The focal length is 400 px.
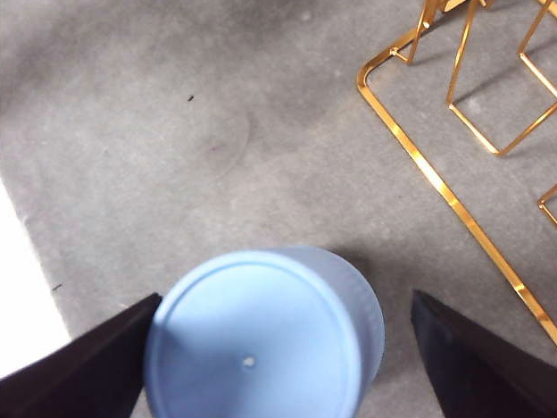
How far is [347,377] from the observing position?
0.10 m

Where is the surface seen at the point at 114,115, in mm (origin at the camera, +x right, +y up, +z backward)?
(-119, 68, -297)

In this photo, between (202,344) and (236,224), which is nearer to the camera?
(202,344)

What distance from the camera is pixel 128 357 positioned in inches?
3.96

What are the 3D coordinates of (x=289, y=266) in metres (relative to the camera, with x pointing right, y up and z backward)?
(0.003, -0.015, -0.103)

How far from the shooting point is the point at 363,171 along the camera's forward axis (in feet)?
0.83

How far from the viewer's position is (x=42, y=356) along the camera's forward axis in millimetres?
271

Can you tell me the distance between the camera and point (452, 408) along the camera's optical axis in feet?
0.32

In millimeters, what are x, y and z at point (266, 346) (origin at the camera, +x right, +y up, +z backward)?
(-3, -35, -102)

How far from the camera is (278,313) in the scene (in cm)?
10.2

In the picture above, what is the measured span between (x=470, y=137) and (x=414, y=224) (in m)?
0.06

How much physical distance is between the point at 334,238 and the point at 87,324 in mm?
171

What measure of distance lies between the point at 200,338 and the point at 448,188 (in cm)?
19.0

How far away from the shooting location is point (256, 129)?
274 mm

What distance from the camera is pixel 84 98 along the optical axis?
0.999ft

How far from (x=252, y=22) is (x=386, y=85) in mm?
108

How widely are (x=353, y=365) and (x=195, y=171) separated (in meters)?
0.20

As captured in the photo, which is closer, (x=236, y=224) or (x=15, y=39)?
(x=236, y=224)

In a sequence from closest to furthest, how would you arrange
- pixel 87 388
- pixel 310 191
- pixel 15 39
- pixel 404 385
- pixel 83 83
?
pixel 87 388 → pixel 404 385 → pixel 310 191 → pixel 83 83 → pixel 15 39

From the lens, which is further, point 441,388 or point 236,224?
point 236,224

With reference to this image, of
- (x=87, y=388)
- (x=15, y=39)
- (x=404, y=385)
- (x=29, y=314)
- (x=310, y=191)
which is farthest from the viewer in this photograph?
(x=15, y=39)

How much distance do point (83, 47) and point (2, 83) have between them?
2.88 inches

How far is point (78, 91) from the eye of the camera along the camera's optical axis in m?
0.31
